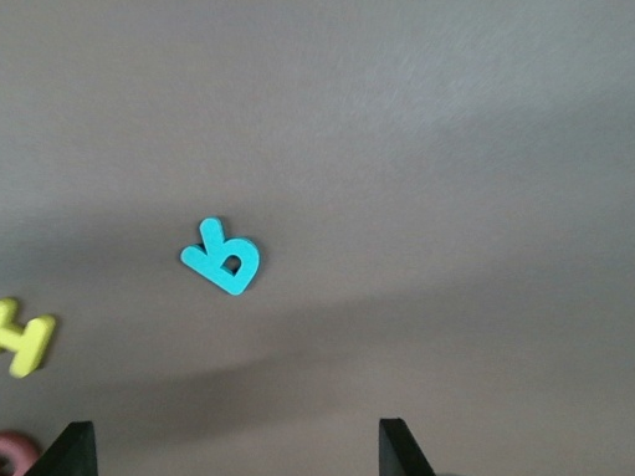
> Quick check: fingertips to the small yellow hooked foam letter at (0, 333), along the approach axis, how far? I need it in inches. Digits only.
2.8
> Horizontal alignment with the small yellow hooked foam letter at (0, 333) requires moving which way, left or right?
left
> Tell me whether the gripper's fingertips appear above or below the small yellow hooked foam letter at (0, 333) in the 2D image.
below
